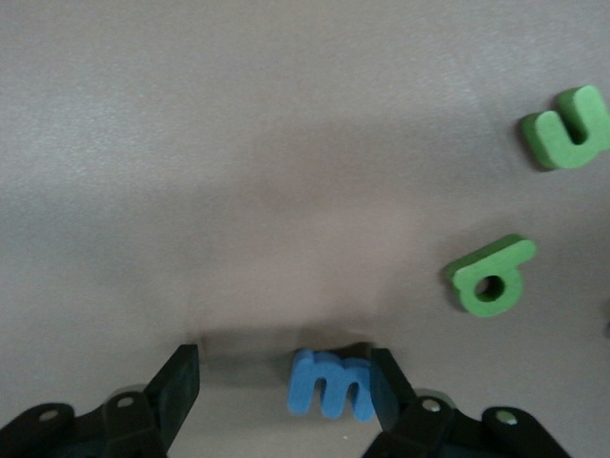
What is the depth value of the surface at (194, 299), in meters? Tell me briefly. I'd estimate 0.146 metres.
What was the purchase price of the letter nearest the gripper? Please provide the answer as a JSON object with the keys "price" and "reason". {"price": null, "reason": "The purchase price cannot be determined from the photo."}
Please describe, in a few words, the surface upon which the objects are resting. A plain, smooth greyish surface
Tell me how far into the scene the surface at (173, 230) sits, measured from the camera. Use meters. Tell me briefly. 0.140 metres from the camera.
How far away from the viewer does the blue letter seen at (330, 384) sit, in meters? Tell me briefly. Around 0.144 metres.
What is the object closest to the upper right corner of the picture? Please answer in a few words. A green, U-shaped toy letter
